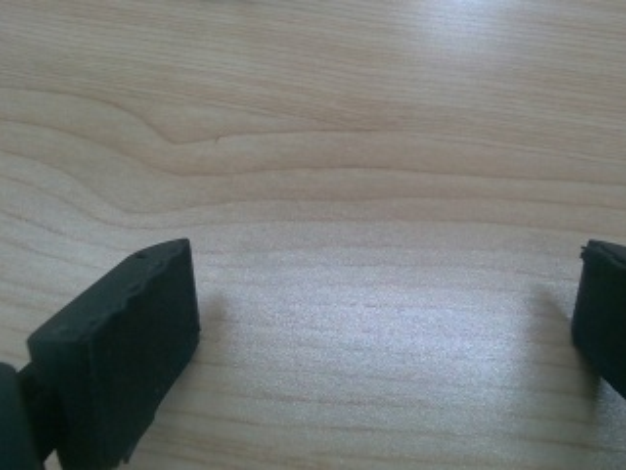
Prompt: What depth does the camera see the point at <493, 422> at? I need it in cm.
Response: 8.8

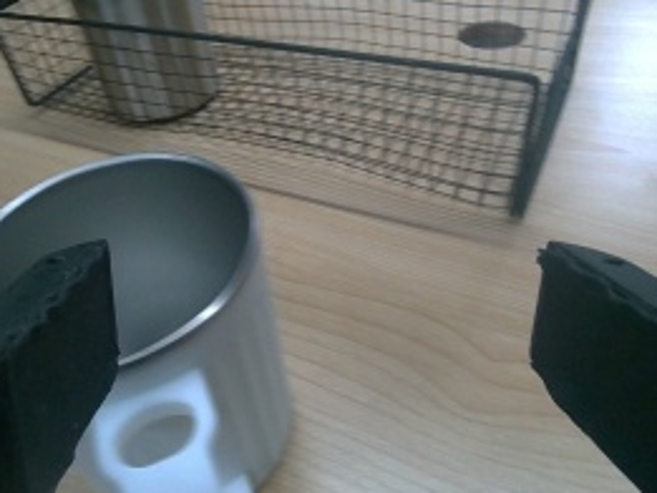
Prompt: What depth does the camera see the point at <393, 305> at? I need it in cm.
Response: 25.2

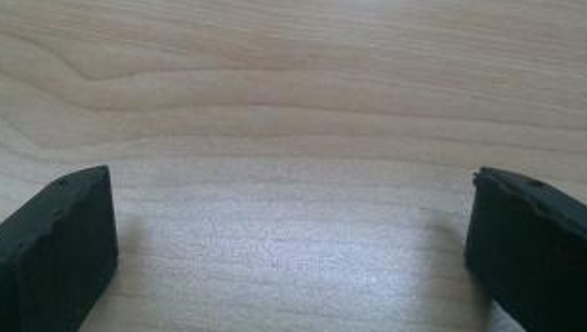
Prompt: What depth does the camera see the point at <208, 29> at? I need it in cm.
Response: 13.4

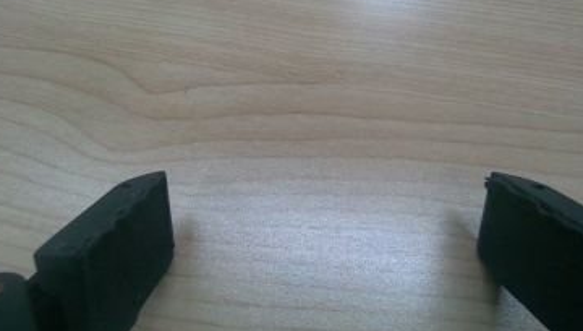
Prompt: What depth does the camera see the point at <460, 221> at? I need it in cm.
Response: 10.4

